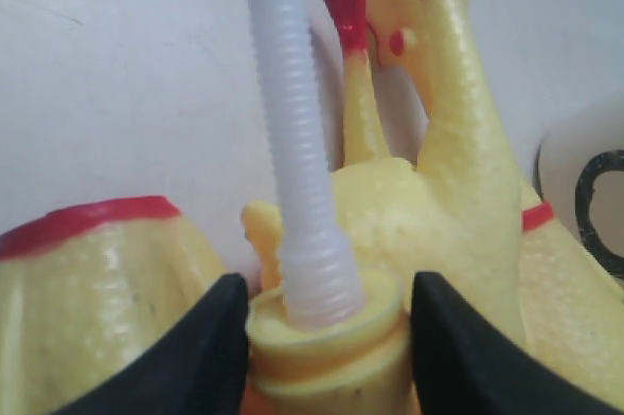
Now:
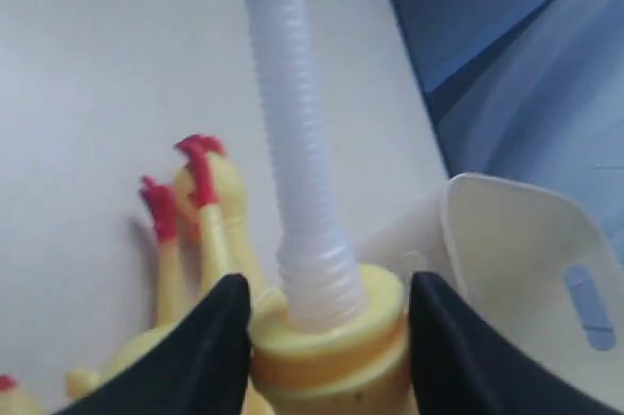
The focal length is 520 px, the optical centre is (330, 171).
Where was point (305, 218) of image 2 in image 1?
moved
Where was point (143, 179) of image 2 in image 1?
out of view
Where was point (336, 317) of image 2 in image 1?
moved
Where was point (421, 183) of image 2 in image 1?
out of view
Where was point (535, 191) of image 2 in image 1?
out of view
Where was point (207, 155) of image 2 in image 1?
out of view
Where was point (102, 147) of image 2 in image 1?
out of view
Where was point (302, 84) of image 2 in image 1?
moved
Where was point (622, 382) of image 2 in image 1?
out of view
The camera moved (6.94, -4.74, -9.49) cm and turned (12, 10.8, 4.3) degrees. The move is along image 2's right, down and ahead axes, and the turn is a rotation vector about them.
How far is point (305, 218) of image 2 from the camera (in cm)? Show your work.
Match in image 1: it moved, so can't triangulate
Depth by eye ≈ 10.5 cm
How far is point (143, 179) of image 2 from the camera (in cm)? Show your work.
Match in image 1: out of view, so can't triangulate
Depth by eye ≈ 34.5 cm
